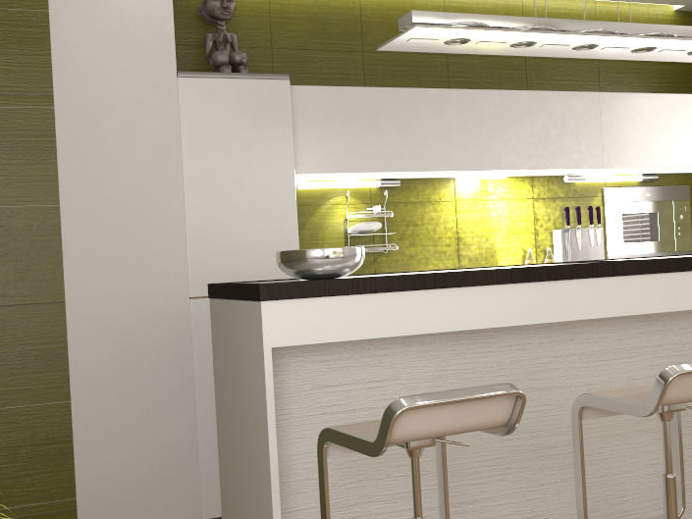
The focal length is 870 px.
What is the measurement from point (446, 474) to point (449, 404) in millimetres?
506

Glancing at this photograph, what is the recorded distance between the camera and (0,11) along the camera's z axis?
3601 mm

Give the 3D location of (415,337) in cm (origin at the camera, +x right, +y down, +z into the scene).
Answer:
(24, 27, 303)

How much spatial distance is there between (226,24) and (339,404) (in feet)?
7.78

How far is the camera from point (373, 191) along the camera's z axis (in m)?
4.76

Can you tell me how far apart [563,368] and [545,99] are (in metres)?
2.02

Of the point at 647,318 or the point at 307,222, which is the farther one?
the point at 307,222

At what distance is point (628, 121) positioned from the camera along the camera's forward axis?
5.01m

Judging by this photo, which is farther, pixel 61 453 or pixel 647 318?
pixel 61 453

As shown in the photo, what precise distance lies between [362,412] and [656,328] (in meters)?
1.28

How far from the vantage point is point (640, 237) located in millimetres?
5431

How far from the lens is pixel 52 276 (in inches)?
144

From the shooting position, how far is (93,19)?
12.3ft

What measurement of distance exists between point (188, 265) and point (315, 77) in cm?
136

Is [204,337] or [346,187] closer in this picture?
[204,337]

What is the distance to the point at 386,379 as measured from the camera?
9.79 feet

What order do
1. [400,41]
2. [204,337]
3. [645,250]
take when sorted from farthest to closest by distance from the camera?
[645,250], [204,337], [400,41]

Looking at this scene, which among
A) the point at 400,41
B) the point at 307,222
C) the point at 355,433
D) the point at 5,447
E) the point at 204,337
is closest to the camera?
the point at 355,433

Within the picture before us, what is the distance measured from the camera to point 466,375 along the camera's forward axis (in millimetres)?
3106

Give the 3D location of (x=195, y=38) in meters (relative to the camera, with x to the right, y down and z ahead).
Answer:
(-0.76, -1.12, 4.40)

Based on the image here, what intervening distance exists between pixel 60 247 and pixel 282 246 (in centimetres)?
100

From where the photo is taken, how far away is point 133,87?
3.81 meters

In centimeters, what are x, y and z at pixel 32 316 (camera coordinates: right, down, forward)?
(-132, 24, 362)
